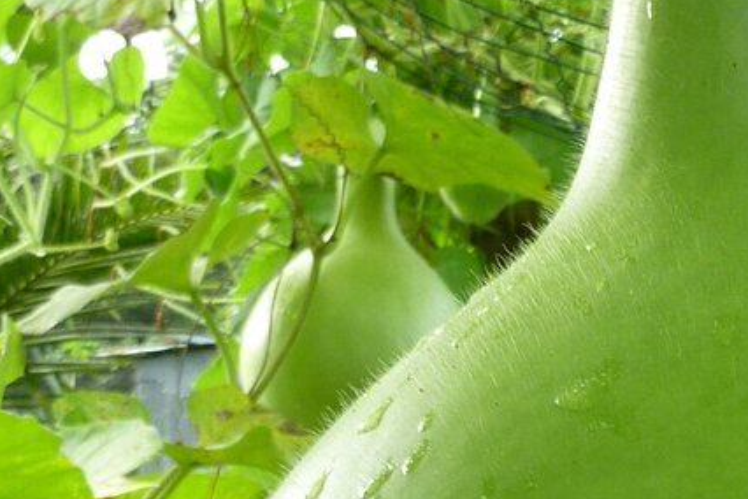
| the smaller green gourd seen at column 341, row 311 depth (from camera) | 198 centimeters |
